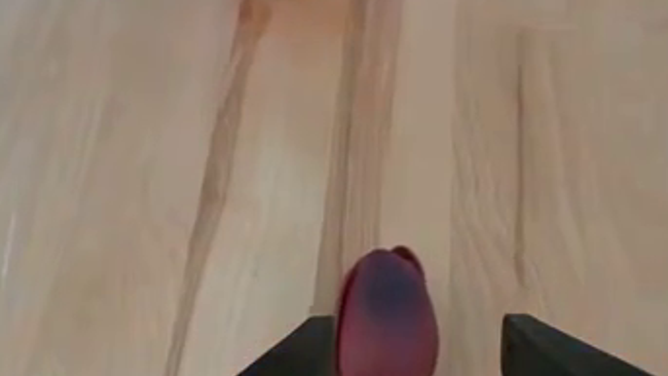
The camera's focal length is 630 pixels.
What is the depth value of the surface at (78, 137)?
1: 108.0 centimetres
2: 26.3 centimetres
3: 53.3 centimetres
2
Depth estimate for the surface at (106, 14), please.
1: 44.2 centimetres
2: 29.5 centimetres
2
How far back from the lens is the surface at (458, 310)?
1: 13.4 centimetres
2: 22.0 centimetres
2
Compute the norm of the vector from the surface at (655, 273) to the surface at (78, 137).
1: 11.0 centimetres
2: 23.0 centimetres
2
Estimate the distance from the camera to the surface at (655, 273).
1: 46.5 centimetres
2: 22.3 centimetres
2
